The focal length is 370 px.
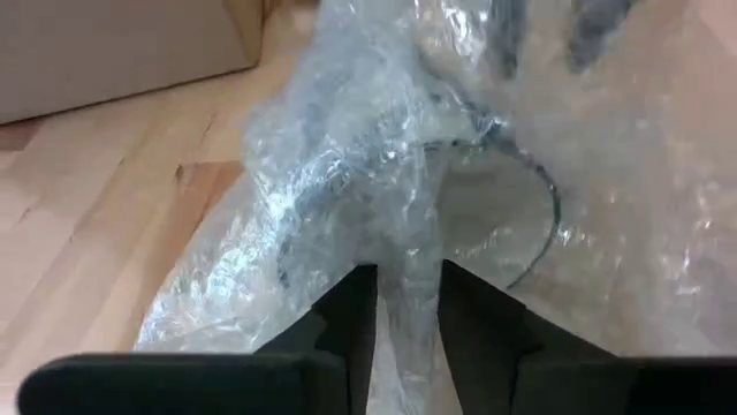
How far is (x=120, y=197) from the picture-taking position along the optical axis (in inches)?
8.01

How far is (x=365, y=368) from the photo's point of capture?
0.262 ft

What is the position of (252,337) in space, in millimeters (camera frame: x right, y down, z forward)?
(-44, 46, 137)

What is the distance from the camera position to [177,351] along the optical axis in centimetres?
14.4

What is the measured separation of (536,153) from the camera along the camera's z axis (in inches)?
6.06

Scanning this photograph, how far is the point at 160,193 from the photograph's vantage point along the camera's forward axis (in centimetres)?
20.0

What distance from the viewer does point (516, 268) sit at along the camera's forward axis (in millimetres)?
134

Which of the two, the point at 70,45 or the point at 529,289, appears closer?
the point at 529,289

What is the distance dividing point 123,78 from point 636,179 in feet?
1.001

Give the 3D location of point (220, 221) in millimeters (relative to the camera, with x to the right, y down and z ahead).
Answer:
(-70, 5, 173)

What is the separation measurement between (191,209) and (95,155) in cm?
9.5

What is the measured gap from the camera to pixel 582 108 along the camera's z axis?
17.1cm

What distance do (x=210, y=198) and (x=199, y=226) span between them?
19 mm

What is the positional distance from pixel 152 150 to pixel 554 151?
8.58 inches

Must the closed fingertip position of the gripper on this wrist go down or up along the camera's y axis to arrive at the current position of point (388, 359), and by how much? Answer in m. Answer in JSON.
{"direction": "down", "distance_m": 0.026}

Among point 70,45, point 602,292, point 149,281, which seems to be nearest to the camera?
point 602,292

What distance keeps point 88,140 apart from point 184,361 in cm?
27.0

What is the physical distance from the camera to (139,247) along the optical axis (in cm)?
18.2

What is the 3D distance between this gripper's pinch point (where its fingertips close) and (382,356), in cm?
2.7

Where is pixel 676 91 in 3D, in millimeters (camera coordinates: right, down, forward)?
(147, -58, 178)

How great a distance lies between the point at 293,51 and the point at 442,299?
0.732ft

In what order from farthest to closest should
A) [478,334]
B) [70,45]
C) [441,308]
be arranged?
[70,45]
[441,308]
[478,334]

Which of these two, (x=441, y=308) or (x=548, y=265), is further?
(x=548, y=265)

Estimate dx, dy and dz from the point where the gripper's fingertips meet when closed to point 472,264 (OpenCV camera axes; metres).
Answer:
(0.026, 0.000, 0.025)

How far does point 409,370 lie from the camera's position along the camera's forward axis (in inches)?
4.40

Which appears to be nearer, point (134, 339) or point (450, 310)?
point (450, 310)

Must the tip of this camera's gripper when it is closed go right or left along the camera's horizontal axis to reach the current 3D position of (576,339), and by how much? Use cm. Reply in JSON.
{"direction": "right", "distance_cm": 2.5}
